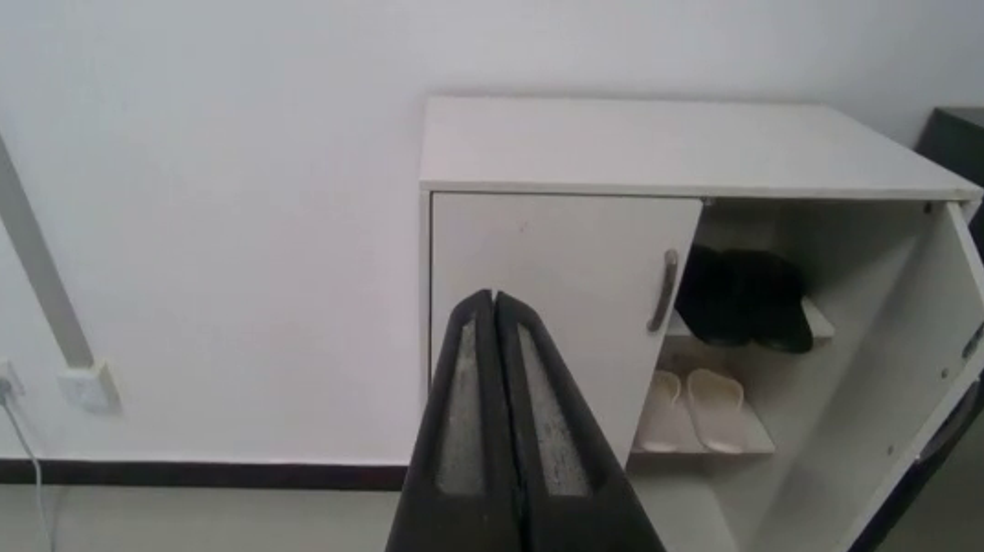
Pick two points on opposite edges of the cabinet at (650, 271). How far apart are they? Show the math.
Physical size ≈ 59.6 cm
Endpoints: (428, 107), (909, 463)
Apparent size = √((909 - 428)² + (463 - 107)²) = 598 px
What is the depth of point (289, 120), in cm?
68.9
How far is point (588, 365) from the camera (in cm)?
57.6
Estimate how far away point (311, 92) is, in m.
0.672
